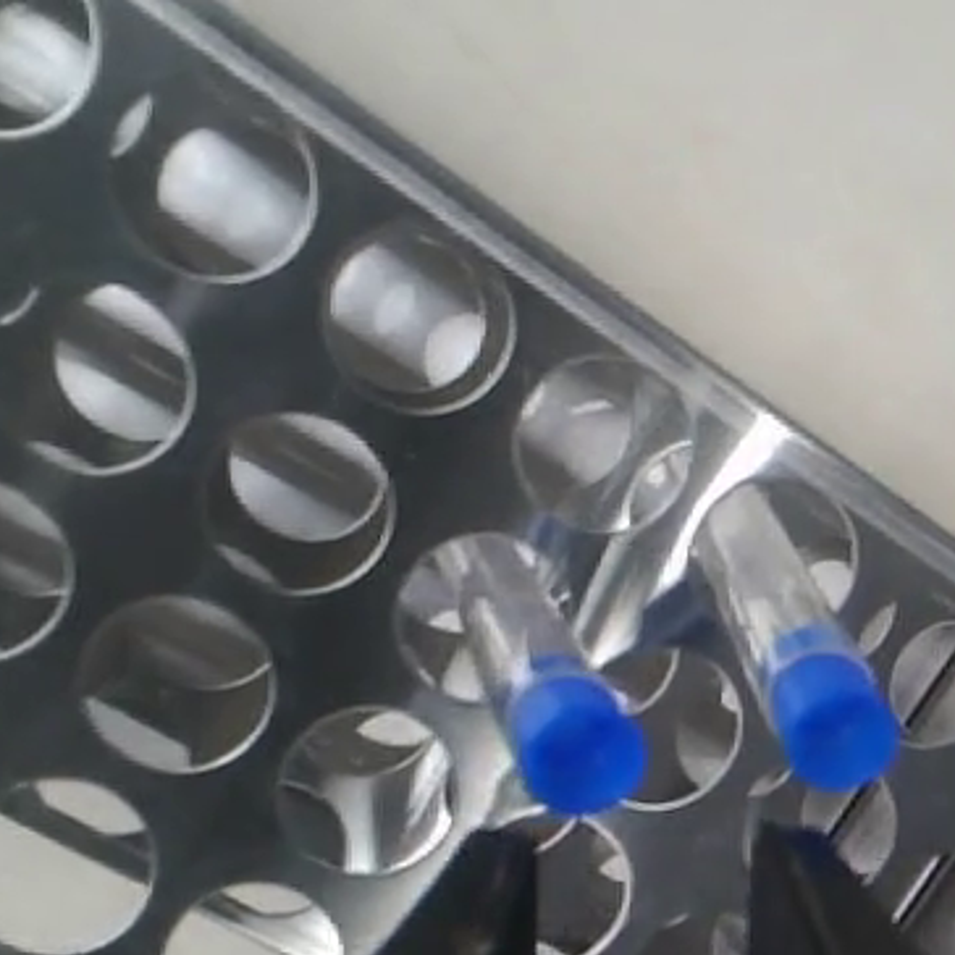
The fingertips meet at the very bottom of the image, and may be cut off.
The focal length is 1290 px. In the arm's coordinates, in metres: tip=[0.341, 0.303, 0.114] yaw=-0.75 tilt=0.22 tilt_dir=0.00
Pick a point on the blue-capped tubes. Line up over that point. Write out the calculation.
Blue-capped tubes: pixel (575, 738)
Going straight down, the gripper lands at: (532, 602)
Offset right in the picture ≈ -0.007 m (as if seen from straight overhead; perspective puts the point's pixel right of the landing spot)
Offset up in the picture ≈ 0.014 m (as if seen from straight overhead; perspective puts the point's pixel below the landing spot)
Picture right, in the arm's axes = (cos(yaw), sin(yaw)) = (cos(-0.75), sin(-0.75)) = (0.732, -0.682)
Picture up, in the arm's axes = (-sin(yaw), cos(yaw)) = (0.682, 0.732)
Move = offset right · picture right + offset up · picture up = -0.007 · (0.732, -0.682) + 0.014 · (0.682, 0.732) = (0.004, 0.015) m
Goal = tip + move = (0.341, 0.303) + (0.004, 0.015) = (0.345, 0.318) m
Distance to move = √(0.004² + 0.015²) = 0.016 m
Lined up to begin with (within 0.02 m)? 0.016 < 0.02, so yes
